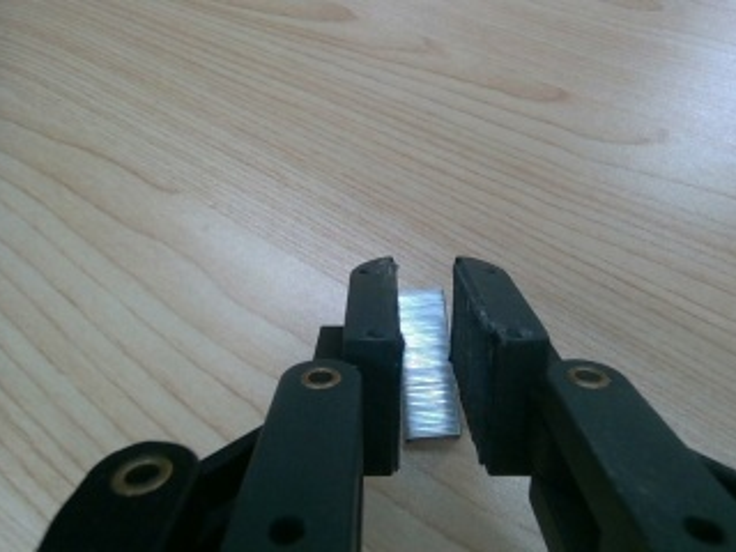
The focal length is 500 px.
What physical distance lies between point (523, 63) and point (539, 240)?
71 millimetres

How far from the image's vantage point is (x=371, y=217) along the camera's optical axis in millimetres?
146

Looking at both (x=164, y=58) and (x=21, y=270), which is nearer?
(x=21, y=270)

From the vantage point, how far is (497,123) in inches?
6.24

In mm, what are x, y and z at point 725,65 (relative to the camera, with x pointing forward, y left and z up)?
(161, -120, 70)

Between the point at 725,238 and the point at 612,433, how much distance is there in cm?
10.8

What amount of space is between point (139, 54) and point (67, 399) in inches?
5.07

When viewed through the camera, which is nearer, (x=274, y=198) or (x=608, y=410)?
(x=608, y=410)

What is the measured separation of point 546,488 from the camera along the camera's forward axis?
0.068m

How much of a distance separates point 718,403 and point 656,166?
0.070m

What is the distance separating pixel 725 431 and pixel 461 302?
7.7 cm

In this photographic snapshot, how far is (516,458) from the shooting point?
0.075 m

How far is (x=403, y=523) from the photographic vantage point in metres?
0.109

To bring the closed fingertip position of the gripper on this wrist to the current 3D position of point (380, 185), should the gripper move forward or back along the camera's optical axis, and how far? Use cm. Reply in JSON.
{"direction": "forward", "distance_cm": 3.9}

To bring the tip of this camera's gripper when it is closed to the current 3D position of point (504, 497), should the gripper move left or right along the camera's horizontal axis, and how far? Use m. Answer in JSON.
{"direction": "right", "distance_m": 0.018}

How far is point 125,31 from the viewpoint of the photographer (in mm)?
195

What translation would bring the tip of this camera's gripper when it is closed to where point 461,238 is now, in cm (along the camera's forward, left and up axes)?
(2.9, -1.4, 1.7)

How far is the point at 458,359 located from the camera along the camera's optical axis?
0.298ft

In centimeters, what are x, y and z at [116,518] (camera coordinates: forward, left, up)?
(5.1, 2.5, -2.4)

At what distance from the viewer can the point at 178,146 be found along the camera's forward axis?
0.544ft

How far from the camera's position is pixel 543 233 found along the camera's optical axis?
5.47 inches

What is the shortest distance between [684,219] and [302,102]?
0.124 m

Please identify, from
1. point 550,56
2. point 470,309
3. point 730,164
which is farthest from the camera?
point 550,56

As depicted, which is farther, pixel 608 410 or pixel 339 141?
pixel 339 141

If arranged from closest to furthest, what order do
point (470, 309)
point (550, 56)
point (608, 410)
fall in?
point (608, 410), point (470, 309), point (550, 56)

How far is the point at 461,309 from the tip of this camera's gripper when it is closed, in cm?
2.5

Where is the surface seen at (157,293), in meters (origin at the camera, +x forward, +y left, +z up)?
(0.141, 0.058, -0.005)
